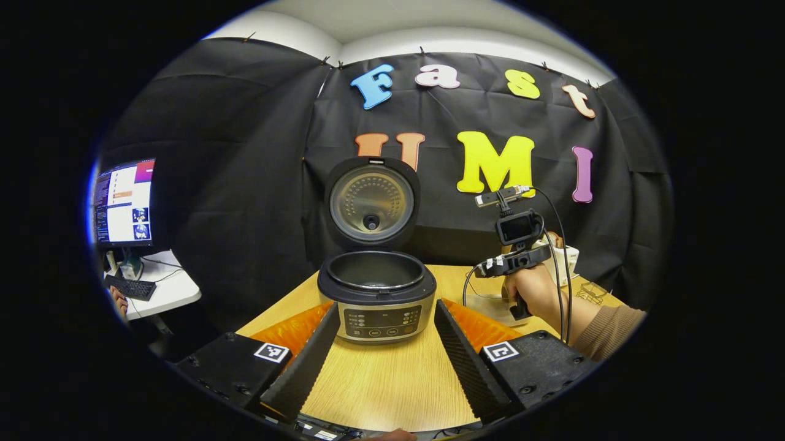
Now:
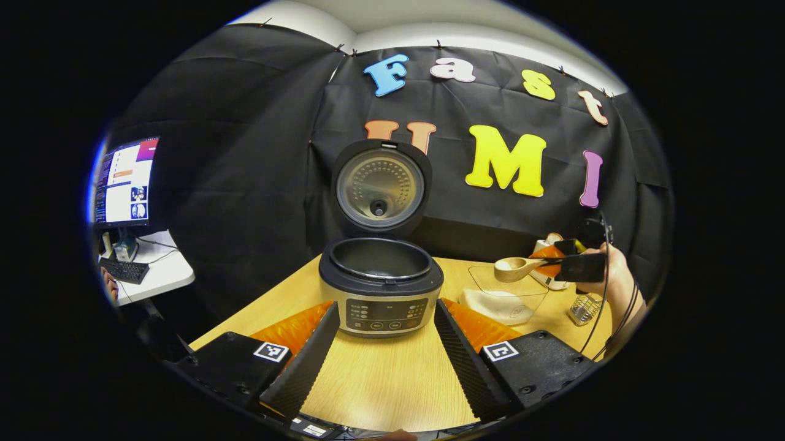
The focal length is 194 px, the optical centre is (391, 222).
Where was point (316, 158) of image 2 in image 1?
[310, 175]
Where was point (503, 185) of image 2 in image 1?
[494, 189]
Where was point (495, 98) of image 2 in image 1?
[481, 102]
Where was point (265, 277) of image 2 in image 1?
[269, 292]
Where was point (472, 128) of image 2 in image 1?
[460, 135]
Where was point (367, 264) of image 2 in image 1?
[363, 276]
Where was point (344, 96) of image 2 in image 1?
[334, 110]
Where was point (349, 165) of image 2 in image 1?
[340, 182]
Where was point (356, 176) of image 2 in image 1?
[347, 193]
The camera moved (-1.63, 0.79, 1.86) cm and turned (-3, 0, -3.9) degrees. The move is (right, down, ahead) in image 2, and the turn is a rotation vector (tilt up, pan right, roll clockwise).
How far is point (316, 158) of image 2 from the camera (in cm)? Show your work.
Same point in image 1: (310, 175)
Lens distortion: too large to triangulate
Depth ≈ 81.9 cm
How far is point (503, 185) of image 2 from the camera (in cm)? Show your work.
Same point in image 1: (494, 189)
Lens distortion: too large to triangulate
Depth ≈ 64.7 cm
